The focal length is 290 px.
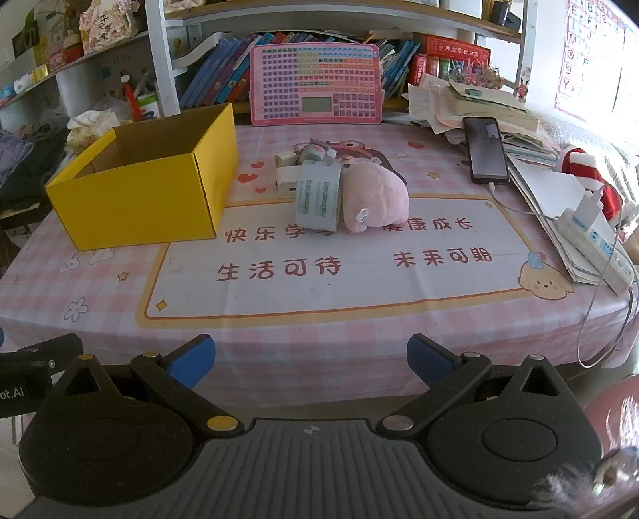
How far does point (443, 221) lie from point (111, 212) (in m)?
0.45

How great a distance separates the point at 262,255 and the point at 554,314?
0.36m

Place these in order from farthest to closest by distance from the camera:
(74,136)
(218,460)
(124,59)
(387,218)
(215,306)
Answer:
(124,59) > (74,136) > (387,218) > (215,306) > (218,460)

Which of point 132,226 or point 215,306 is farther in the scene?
point 132,226

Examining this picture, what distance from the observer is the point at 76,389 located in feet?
0.20

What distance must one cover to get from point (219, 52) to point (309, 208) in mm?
620

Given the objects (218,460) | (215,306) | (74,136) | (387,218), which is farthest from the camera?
(74,136)

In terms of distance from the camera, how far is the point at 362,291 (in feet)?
0.98

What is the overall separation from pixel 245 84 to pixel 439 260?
26.23 inches

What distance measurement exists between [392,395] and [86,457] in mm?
315

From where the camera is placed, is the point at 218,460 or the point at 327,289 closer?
the point at 218,460

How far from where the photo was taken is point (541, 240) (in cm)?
35.3

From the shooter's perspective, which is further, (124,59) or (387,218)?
(124,59)

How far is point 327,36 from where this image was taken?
1.928 feet

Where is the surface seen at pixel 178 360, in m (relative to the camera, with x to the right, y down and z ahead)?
(-0.046, 0.034, 0.095)

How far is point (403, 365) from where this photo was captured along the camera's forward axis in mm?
271

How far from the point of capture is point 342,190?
1.082ft

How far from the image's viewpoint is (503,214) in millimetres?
398

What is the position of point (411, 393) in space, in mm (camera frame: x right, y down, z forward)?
(115, 142, 296)

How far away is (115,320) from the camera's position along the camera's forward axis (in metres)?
0.27

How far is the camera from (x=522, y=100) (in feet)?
1.89

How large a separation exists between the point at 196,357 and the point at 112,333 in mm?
230

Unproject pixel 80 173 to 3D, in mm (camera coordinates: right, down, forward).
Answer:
(-354, -142, 345)
